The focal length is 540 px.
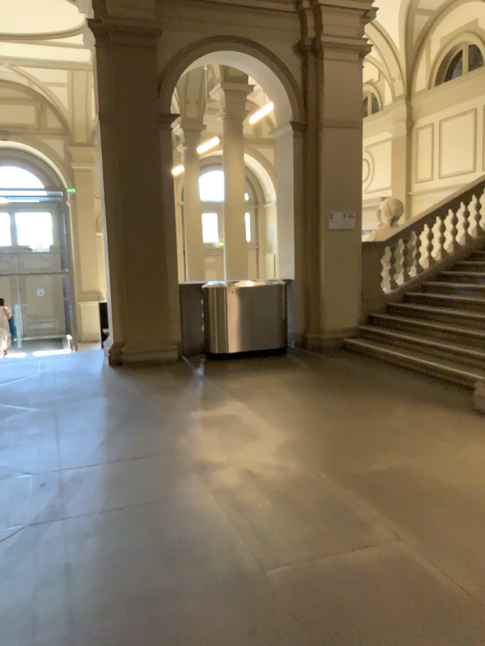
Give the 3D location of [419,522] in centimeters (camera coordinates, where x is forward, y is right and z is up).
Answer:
(282, 91, -105)

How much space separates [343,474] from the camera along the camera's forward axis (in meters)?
3.44

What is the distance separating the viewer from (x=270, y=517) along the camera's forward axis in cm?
291

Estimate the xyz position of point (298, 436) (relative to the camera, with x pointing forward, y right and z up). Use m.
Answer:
(4.15, 0.42, -0.88)

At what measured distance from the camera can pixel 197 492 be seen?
10.6 ft

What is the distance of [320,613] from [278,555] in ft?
1.44

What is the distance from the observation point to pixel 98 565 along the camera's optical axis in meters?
2.51

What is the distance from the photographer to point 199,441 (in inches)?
161

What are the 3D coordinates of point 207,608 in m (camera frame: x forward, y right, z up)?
(2.19, -0.15, -1.16)

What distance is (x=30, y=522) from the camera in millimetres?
2936

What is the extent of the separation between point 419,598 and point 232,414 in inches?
105

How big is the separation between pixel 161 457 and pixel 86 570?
1351 mm

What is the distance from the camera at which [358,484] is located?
10.8ft

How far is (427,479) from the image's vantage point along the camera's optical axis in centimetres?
334

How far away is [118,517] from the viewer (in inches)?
116
